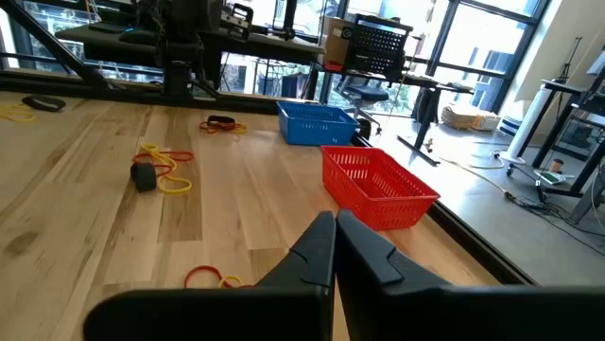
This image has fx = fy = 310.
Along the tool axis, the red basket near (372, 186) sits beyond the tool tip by 36.5 cm.
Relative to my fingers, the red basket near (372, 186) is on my right.
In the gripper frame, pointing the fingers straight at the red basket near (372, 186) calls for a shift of 9.3 cm right and 14.2 cm down.
